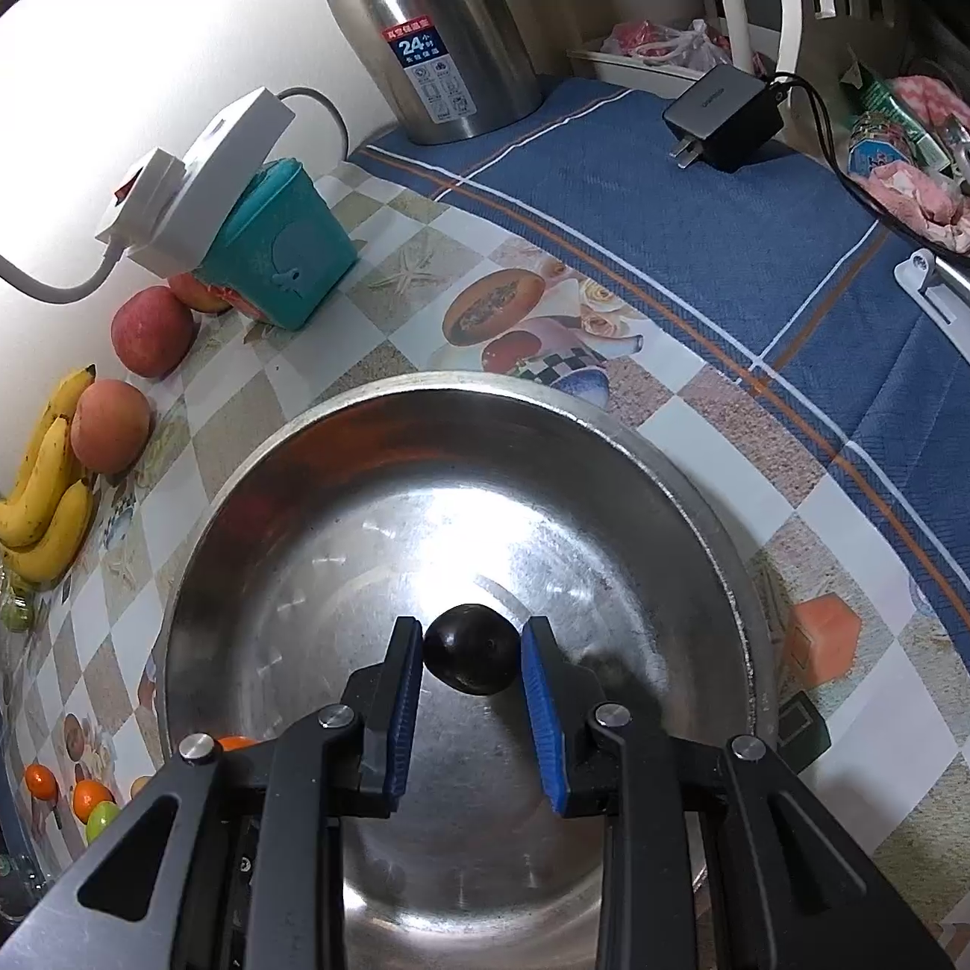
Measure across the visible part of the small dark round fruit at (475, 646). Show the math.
Real size ~ 2.6 cm
Opposite edges: (449, 686), (498, 613)
Apparent size = sqrt((498 - 449)**2 + (686 - 613)**2) = 88 px
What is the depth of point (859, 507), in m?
0.12
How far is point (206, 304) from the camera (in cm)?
28.2
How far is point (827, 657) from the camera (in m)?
0.11
